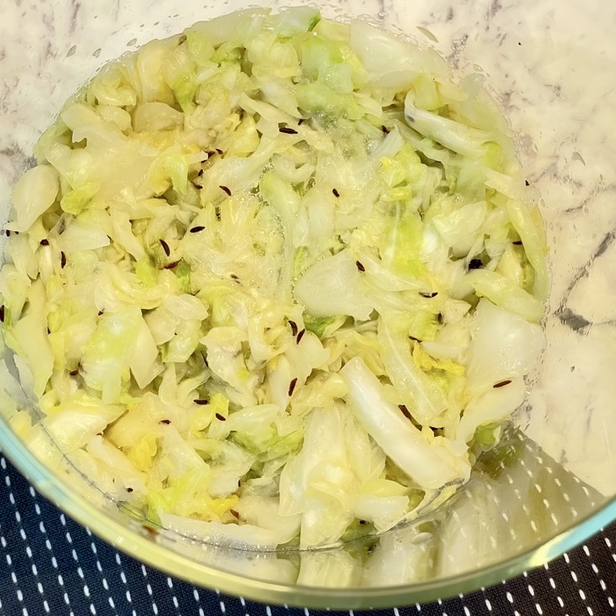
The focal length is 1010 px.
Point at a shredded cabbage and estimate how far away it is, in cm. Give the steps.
Pixel: (277, 283)
Edge pixels: (19, 371), (530, 189)
Size in pixels = sqrt((530 - 19)^2 + (371 - 189)^2) = 542 px
True size ≈ 16.0 cm
Distance from the camera = focal length * true size / size in pixels = 1010 * 16.0 / 542 = 29.8 cm
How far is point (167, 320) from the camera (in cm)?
29.1
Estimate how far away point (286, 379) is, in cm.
29.1
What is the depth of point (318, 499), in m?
0.281
